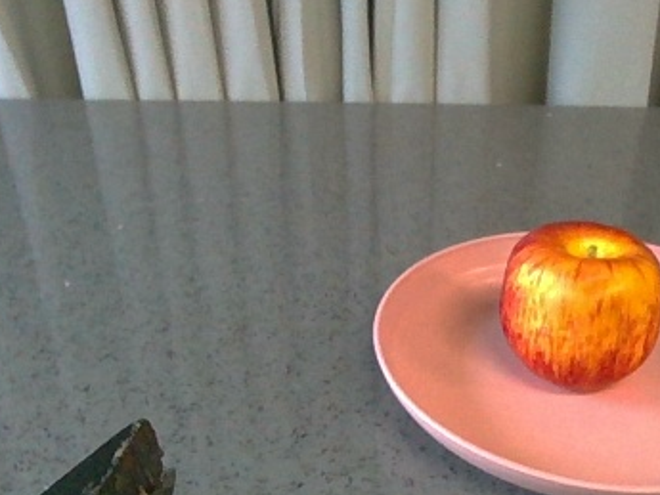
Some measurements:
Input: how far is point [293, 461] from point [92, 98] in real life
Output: Close to 543 millimeters.
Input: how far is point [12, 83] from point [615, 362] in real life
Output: Close to 644 millimeters.
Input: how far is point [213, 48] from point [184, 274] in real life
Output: Close to 336 millimeters.
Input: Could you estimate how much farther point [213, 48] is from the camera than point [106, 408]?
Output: Roughly 374 millimeters farther from the camera.
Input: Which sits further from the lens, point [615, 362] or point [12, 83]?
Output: It would be point [12, 83].
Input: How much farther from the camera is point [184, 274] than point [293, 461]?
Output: Point [184, 274] is 140 millimeters farther back.
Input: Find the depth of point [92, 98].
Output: About 753 millimeters.
